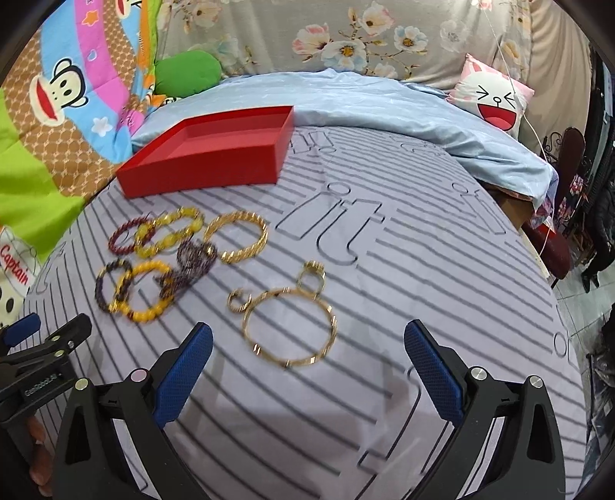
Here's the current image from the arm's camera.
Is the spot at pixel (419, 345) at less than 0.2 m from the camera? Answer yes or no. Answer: yes
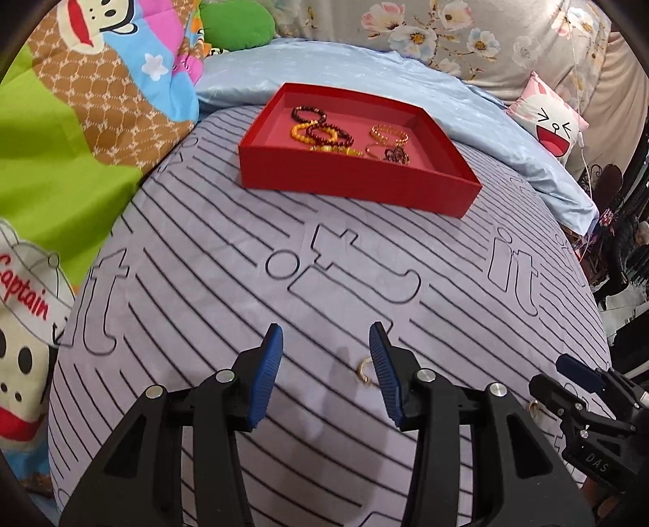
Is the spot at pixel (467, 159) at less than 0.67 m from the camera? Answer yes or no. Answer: yes
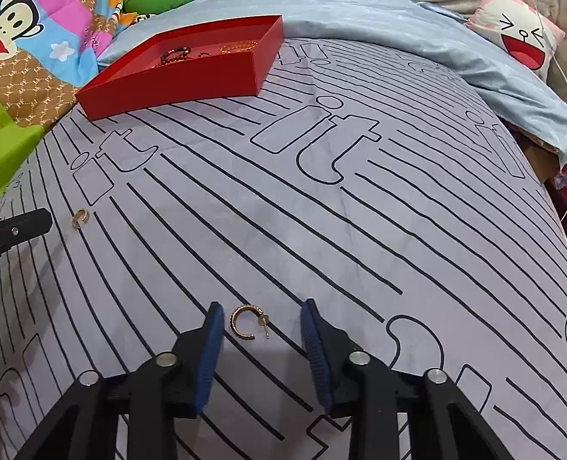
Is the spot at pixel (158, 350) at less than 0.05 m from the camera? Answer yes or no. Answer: no
